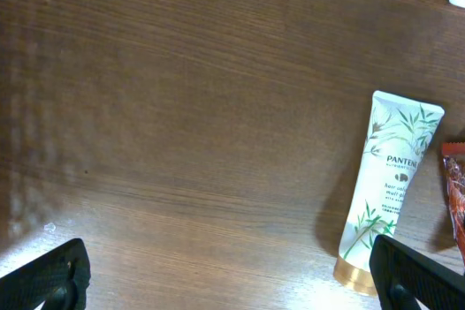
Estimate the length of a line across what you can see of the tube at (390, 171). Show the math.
Physical size ~ 21.2 cm
Edge pixels: (360, 291), (409, 99)
Size in the image = sqrt((409 - 360)**2 + (291 - 99)**2) = 198 px
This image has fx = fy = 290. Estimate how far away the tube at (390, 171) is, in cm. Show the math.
Distance from the camera = focal length * physical size / size in the image = 290 * 21.2 / 198 = 31.1 cm
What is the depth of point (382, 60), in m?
0.305
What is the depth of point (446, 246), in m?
0.349
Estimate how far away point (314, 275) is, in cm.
35.7
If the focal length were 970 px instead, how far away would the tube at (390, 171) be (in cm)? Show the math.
Distance from the camera = focal length * physical size / size in the image = 970 * 21.2 / 198 = 103.9 cm
